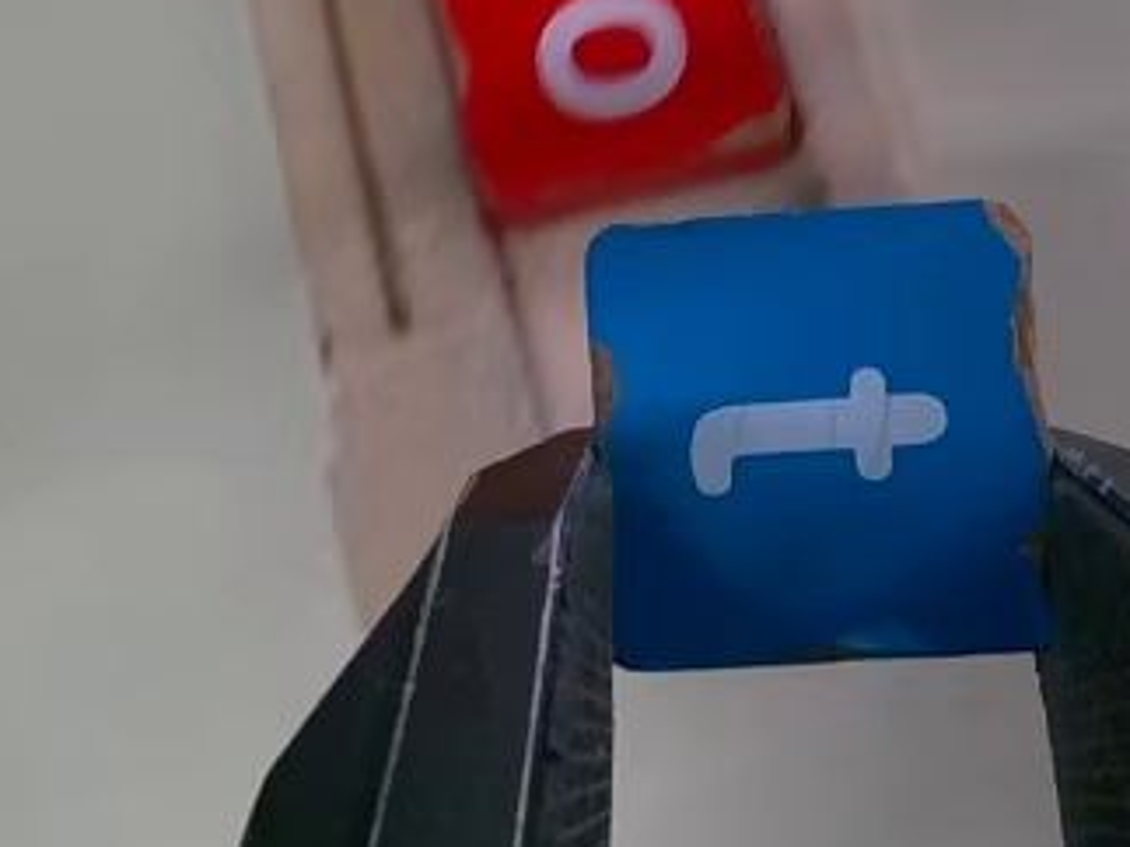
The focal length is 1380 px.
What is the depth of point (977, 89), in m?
0.154
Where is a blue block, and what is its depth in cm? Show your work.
Position in the image: (820, 418)
Edges: (806, 216), (838, 656)
Apparent size = √((838 − 806)² + (656 − 216)²) = 441 px
Actual size ≈ 3.2 cm
Distance from the camera = focal length × actual size ÷ apparent size = 1380 × 3.2 ÷ 441 = 10.0 cm
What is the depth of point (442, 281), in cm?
14.9
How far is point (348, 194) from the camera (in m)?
0.153
